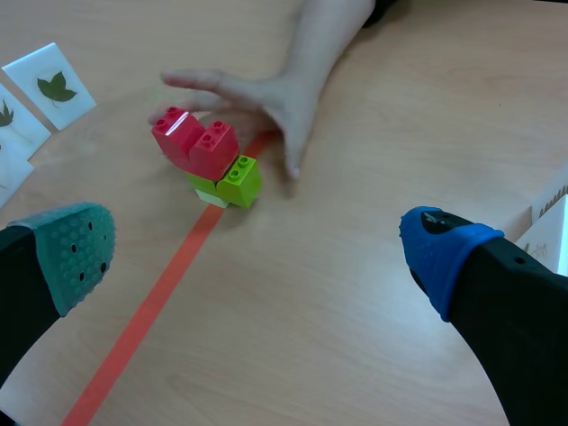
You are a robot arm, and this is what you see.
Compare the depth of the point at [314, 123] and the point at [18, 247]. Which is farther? point at [314, 123]
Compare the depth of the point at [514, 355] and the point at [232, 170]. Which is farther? point at [232, 170]
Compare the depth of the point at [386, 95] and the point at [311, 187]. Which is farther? point at [386, 95]
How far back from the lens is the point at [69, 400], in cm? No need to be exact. 29
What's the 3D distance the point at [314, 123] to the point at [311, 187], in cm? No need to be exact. 9
